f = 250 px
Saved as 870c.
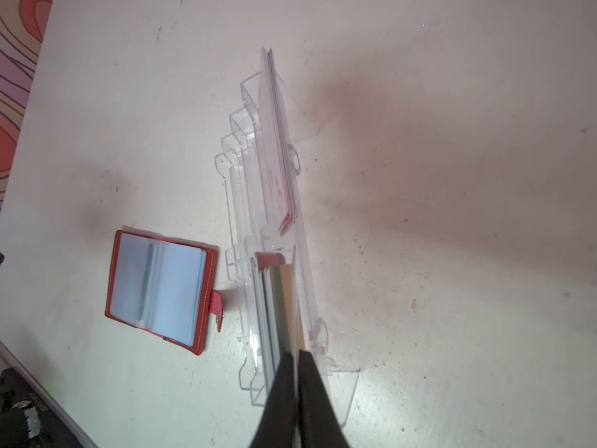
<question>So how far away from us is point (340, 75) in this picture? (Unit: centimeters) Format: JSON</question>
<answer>{"result_cm": 23.3}</answer>
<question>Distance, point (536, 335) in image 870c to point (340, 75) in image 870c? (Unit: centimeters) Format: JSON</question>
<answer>{"result_cm": 24.0}</answer>
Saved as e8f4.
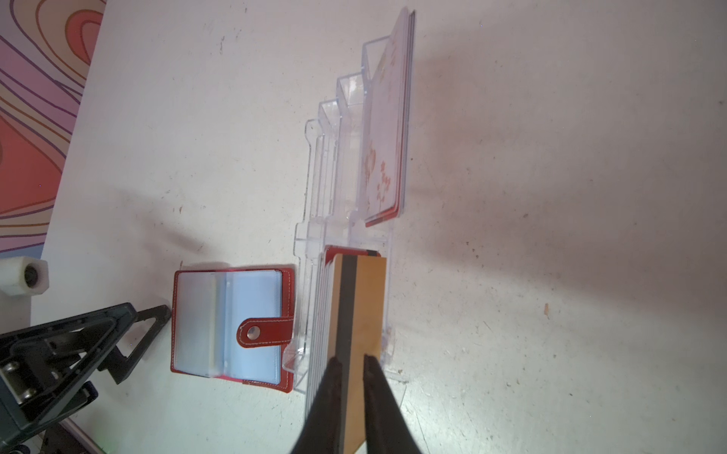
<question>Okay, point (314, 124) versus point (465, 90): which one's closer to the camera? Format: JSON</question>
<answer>{"result": "point (465, 90)"}</answer>
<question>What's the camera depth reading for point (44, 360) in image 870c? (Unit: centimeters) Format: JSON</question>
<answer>{"result_cm": 35.9}</answer>
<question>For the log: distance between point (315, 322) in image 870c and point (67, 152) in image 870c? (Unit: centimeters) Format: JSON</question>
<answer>{"result_cm": 44.9}</answer>
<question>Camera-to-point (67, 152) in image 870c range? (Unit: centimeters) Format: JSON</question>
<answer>{"result_cm": 38.2}</answer>
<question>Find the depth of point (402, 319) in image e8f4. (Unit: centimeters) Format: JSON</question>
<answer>{"result_cm": 20.5}</answer>
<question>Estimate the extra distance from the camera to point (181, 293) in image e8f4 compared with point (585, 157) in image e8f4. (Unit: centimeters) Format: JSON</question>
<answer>{"result_cm": 10.8}</answer>
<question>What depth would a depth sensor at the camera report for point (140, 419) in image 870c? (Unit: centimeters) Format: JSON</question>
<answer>{"result_cm": 28.4}</answer>
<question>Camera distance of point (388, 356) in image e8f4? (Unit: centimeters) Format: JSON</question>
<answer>{"result_cm": 20.5}</answer>
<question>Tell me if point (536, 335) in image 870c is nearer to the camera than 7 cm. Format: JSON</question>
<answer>{"result": false}</answer>
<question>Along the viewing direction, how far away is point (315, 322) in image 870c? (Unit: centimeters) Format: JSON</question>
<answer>{"result_cm": 21.6}</answer>
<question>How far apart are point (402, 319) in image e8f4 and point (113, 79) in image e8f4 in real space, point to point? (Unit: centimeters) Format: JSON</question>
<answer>{"result_cm": 54.5}</answer>
